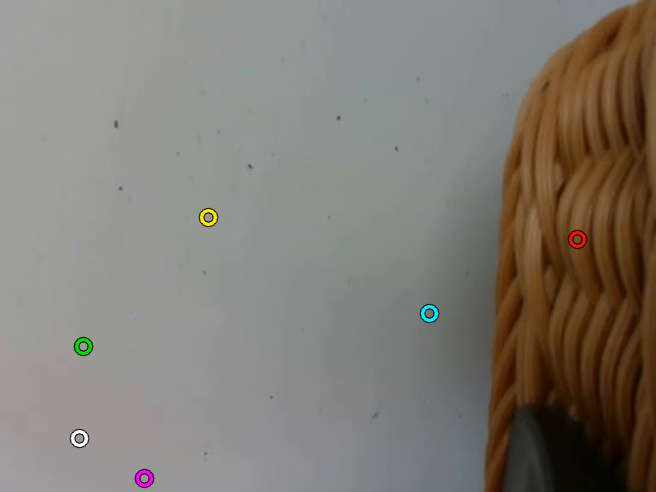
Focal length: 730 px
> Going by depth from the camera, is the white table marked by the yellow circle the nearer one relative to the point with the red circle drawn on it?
No
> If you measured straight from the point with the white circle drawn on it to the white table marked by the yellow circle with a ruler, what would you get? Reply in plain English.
Best guess: 6.3 centimeters.
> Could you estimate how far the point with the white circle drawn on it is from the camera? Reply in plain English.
About 18.1 centimeters.
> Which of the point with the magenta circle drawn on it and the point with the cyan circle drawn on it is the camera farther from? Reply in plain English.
The point with the cyan circle drawn on it sits farther back.
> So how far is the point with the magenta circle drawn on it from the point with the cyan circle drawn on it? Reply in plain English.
My estimate is 10.4 centimeters.
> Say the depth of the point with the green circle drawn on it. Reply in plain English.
It's roughly 17.9 centimeters from the lens.
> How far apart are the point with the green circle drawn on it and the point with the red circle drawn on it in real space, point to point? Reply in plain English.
It comes to 11.6 centimeters.
